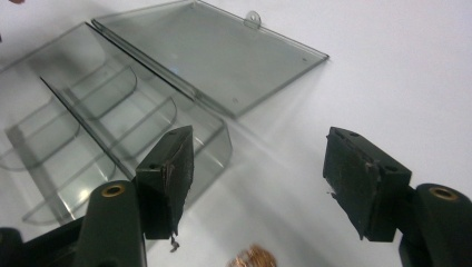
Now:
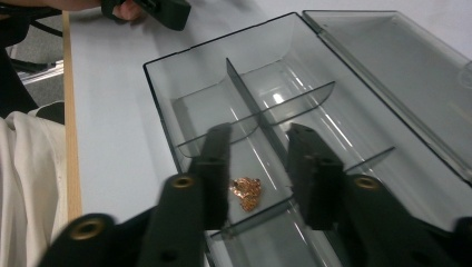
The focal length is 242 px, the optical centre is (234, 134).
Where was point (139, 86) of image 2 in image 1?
out of view
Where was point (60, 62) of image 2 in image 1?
out of view
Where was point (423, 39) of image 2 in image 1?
[216, 14]
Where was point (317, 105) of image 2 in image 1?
[134, 89]
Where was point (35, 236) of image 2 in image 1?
out of view
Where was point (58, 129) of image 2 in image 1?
out of view
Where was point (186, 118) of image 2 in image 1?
[22, 140]
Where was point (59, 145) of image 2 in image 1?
out of view
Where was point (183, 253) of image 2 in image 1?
on the gripper
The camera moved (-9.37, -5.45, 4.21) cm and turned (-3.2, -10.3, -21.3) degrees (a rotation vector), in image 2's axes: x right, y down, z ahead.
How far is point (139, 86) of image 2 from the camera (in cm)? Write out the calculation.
In image 1: out of view, so can't triangulate
Estimated depth ≈ 22.0 cm
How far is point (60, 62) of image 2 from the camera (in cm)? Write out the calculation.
In image 1: out of view, so can't triangulate
Estimated depth ≈ 120.1 cm
